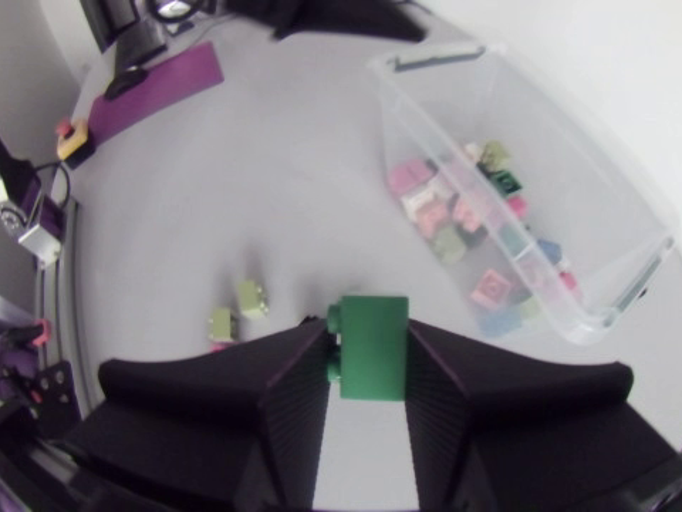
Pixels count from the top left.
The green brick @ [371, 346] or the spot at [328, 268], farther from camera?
The spot at [328, 268].
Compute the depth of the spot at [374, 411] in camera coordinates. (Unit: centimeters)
28.6 cm.
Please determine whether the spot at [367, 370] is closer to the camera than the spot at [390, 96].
Yep.
